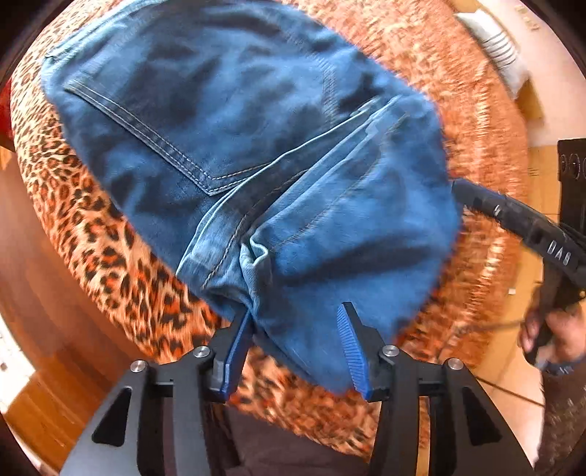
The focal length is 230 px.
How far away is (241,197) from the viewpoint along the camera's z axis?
13.5 cm

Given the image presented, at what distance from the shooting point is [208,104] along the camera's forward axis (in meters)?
0.131

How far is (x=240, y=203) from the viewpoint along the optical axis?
0.134m

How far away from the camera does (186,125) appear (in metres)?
0.128

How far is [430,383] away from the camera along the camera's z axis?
0.061m

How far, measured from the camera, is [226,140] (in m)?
0.134

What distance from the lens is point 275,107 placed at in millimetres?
141

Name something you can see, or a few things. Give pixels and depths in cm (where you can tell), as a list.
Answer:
- folded jeans [234, 121]: 13.4 cm
- leopard-print bed cover [110, 263]
